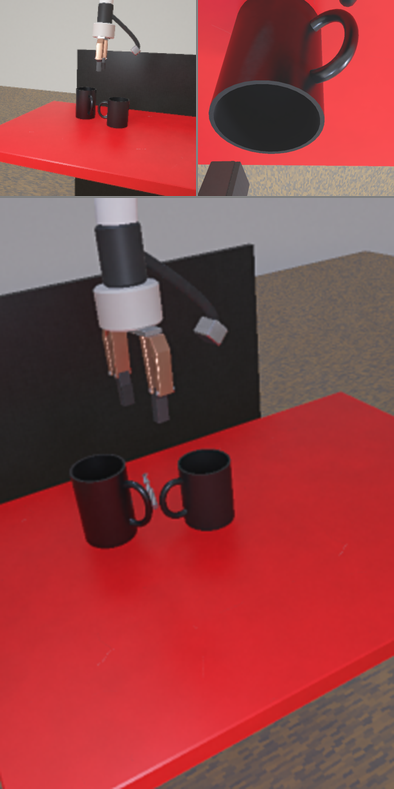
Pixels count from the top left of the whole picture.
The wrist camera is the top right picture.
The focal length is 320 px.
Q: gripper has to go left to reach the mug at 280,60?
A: Yep.
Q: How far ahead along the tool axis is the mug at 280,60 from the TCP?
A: ~0.095 m.
